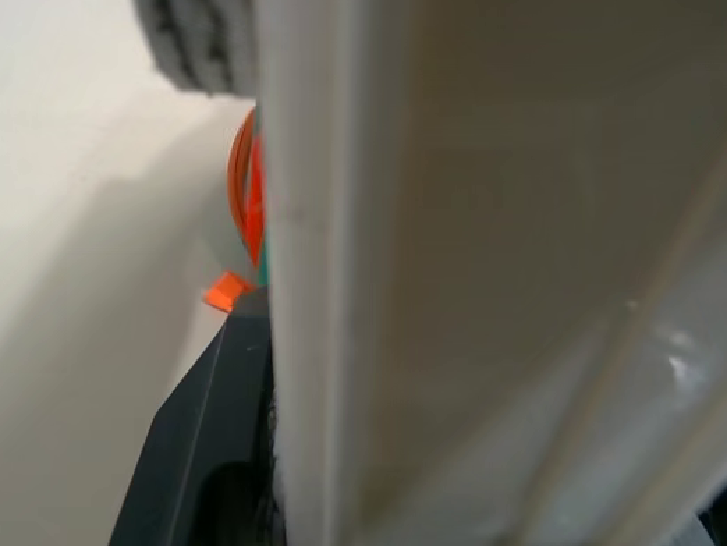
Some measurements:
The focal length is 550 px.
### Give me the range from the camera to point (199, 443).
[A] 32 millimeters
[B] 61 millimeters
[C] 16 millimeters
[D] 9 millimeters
[B]

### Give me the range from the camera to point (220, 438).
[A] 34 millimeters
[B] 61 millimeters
[B]

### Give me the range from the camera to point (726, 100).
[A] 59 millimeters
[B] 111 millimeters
[A]

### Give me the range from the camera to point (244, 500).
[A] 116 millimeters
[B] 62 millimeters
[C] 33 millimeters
[B]

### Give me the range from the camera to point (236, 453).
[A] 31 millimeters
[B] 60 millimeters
[B]

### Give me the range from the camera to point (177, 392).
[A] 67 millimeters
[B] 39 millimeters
[A]

